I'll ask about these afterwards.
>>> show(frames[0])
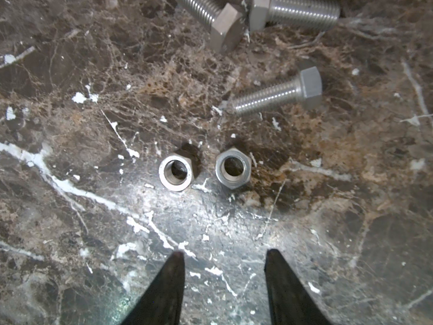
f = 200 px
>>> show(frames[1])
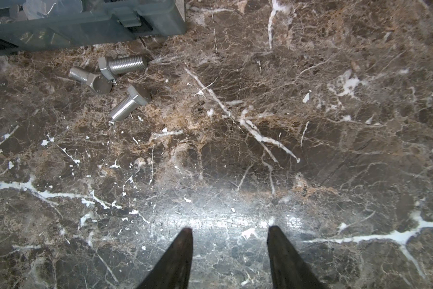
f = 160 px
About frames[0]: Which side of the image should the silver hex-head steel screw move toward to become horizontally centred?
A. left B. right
A. left

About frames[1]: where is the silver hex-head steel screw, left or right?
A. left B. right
A. left

